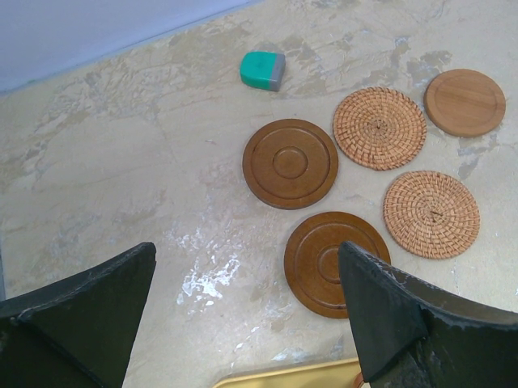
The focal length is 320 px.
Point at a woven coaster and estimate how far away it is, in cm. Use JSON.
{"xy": [378, 124], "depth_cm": 37.1}
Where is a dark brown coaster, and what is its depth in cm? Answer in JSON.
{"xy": [312, 248], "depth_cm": 33.4}
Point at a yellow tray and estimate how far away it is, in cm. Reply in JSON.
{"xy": [338, 373], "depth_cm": 30.1}
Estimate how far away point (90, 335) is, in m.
0.091
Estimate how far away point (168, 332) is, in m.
0.329
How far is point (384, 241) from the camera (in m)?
0.336
